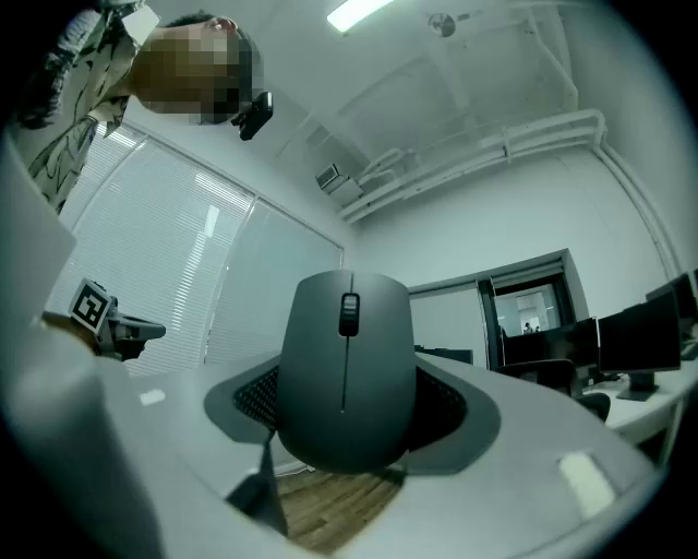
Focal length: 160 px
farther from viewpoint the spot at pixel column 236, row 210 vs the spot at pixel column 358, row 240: the spot at pixel column 358, row 240
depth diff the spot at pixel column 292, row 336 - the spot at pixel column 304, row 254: -151 centimetres
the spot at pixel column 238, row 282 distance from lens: 108 centimetres
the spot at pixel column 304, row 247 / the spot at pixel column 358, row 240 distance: 93 centimetres
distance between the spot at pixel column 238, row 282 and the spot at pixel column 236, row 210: 59 centimetres
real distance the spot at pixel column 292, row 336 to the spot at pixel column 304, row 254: 158 centimetres
